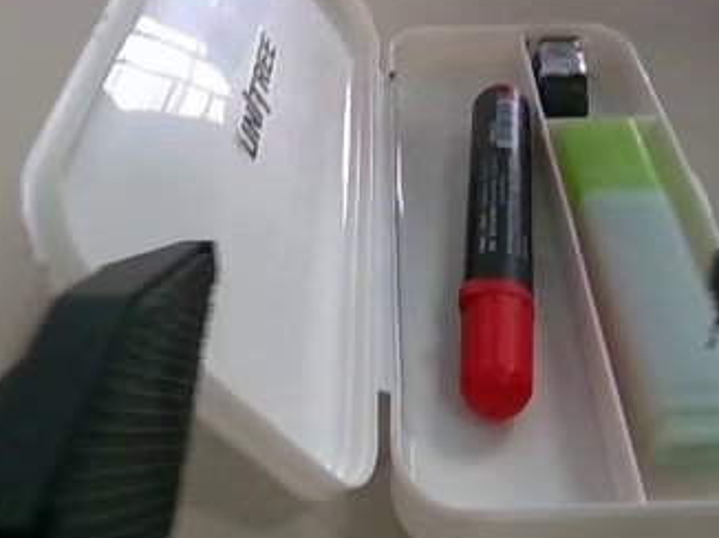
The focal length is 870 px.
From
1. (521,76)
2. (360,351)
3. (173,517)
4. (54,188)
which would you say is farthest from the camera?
(521,76)

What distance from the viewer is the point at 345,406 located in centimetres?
18.1

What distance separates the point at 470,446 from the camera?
0.19 m

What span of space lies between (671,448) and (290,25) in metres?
0.15

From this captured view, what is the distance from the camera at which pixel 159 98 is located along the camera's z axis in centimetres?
17.2

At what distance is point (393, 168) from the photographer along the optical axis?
258 mm

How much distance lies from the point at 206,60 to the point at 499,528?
117mm

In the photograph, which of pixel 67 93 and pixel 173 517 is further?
pixel 67 93

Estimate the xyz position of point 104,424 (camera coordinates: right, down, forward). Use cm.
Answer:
(-2.0, 1.2, 7.0)

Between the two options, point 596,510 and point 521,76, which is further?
point 521,76

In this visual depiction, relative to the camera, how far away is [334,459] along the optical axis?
16.4 centimetres

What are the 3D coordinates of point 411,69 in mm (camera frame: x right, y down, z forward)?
(18, -70, 301)

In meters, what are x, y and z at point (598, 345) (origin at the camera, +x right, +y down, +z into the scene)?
(0.055, 0.017, 0.199)

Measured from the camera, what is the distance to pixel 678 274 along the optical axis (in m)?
0.21

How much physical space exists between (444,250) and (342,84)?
6.7cm

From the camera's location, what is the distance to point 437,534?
0.547 ft

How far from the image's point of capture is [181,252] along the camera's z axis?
4.00 inches

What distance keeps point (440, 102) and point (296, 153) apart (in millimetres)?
84

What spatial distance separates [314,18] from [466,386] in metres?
0.13

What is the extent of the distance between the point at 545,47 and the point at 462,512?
178 mm

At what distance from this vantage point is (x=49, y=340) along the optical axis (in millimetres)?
76

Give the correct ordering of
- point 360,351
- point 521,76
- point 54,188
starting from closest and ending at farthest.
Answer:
point 54,188
point 360,351
point 521,76
